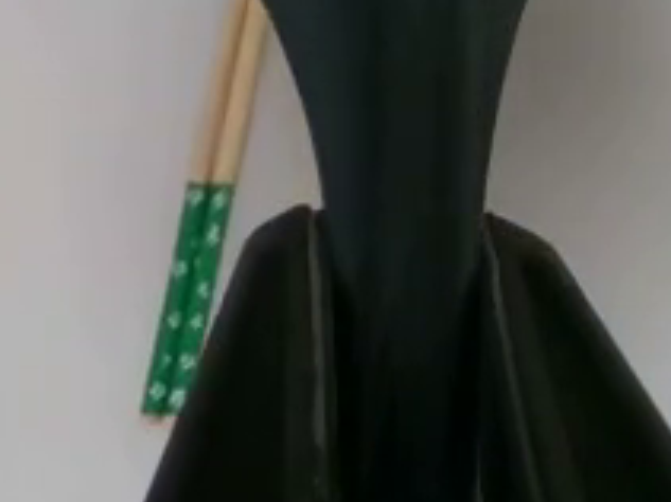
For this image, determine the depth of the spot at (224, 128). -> 31.5 centimeters
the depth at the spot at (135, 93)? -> 32.1 centimeters
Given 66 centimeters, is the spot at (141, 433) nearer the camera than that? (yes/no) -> Yes
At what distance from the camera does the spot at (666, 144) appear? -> 30.4 centimeters
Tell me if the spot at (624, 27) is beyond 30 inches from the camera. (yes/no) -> No
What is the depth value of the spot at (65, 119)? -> 32.3 centimeters
